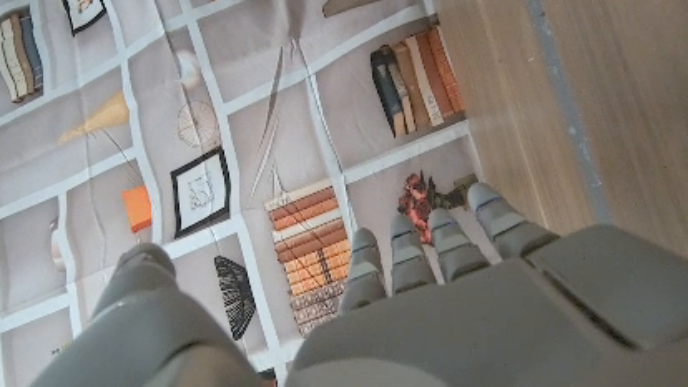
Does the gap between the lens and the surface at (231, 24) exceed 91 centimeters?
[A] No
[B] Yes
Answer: [A]
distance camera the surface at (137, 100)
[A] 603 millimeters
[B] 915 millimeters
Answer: [A]
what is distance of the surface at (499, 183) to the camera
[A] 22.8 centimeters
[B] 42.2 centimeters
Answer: [B]
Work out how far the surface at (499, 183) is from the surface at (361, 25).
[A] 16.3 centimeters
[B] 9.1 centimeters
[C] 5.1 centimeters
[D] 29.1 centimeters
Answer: [D]
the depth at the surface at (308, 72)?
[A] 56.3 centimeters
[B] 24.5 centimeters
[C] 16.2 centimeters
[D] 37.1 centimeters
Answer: [A]
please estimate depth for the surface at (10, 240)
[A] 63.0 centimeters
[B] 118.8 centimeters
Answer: [A]
